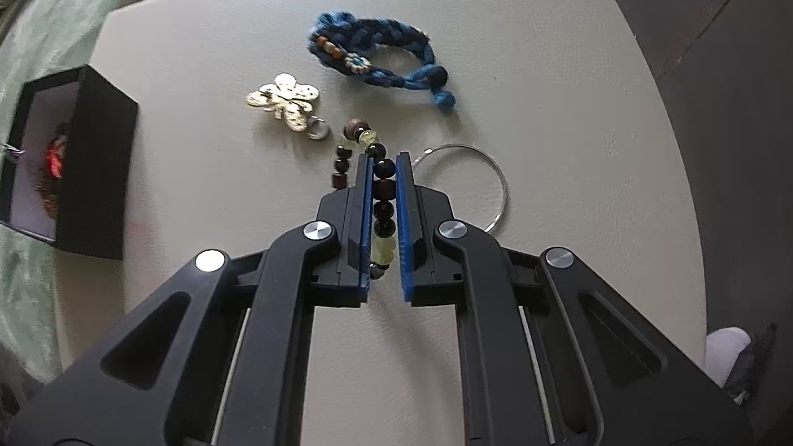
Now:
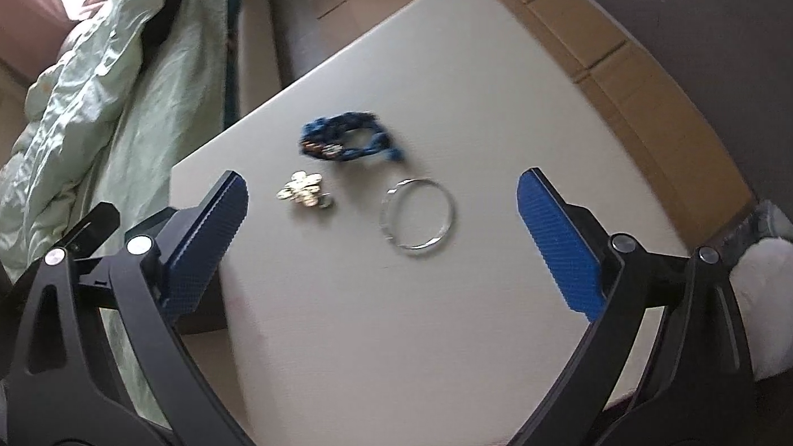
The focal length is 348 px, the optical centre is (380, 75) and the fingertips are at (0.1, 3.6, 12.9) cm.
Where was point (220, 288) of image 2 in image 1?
[124, 201]
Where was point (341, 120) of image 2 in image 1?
[378, 27]
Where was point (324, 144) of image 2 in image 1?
[346, 50]
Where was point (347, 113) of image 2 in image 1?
[391, 21]
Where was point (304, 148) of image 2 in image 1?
[318, 44]
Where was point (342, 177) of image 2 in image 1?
[351, 105]
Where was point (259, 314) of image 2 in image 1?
[171, 253]
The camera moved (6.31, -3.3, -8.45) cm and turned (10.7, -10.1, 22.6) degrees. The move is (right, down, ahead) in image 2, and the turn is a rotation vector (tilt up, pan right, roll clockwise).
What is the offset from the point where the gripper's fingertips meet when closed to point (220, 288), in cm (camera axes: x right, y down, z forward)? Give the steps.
In image 1: (124, 201)
Lens distortion: too large to triangulate
Depth by eye ≈ 26.0 cm
Right of the camera ≈ -15.3 cm
Down from the camera ≈ 20.2 cm
Offset = (right, down, depth) − fingertips = (-15.3, 20.2, 26.0) − (0.1, 3.6, 12.9) = (-15.4, 16.6, 13.1) cm
Between the fingers? no
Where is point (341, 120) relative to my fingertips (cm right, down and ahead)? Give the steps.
In image 1: (378, 27)
Lens distortion: small
With the camera's turn undone = (378, 27) rotated by (-10.7, 10.1, -22.6) degrees = (433, 83)
Shift in x = 433 − 341 = 92 px
Pixels from centre = 433 − 380 = 53 px
Depth = (focal length × move right − pixels from centre × move ahead) ÷ shift = (348 × 6.31 − 53 × (-8.45)) ÷ 92 = (2195.88 − (-447.85)) ÷ 92 = 2643.73 ÷ 92 = 28.7 cm
Right of the camera = (x − centre x) × depth ÷ focal length = (341 − 380) × 28.7 ÷ 348 = -3.2 cm
Down from the camera = (y − centre y) × depth ÷ focal length = (120 − 75) × 28.7 ÷ 348 = 3.7 cm
Offset = (right, down, depth) − fingertips = (-3.2, 3.7, 28.7) − (0.1, 3.6, 12.9) = (-3.3, 0.1, 15.8) cm
Between the fingers? no
